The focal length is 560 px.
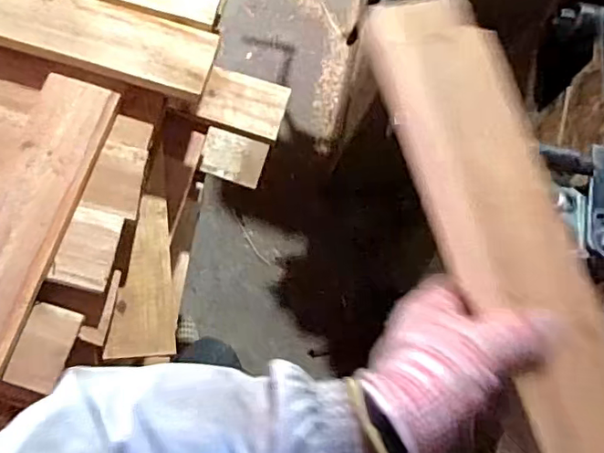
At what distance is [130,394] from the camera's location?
0.344 metres

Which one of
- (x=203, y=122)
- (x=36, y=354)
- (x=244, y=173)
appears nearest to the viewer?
(x=36, y=354)

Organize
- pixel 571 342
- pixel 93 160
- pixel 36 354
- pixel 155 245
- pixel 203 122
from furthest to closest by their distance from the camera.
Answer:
pixel 203 122, pixel 155 245, pixel 93 160, pixel 36 354, pixel 571 342

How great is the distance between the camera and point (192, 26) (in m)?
0.617

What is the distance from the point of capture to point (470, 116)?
44.4 cm

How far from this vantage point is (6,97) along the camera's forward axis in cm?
56.6

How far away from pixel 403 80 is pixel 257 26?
4.691 feet

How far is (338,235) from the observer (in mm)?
1486

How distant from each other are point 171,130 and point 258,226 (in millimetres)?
787

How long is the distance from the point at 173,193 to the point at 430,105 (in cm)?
37.0

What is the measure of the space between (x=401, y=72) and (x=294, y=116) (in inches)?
49.30

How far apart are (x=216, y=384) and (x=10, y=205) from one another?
0.309 metres

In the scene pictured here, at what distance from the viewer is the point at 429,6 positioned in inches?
18.62

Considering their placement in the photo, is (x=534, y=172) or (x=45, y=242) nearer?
(x=534, y=172)

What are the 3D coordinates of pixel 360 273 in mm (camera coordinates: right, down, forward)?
(136, 117, 1469)

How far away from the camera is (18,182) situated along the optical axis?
1.746 feet

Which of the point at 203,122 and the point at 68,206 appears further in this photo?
the point at 203,122

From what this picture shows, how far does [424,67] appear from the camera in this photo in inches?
17.62

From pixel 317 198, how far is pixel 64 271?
1.012 m

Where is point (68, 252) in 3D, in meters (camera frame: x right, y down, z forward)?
(-0.238, 0.027, 0.541)

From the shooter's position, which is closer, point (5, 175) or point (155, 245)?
point (5, 175)

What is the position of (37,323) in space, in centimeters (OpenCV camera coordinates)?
(-25.7, 9.5, 51.1)

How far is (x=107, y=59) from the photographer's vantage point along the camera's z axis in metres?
0.576
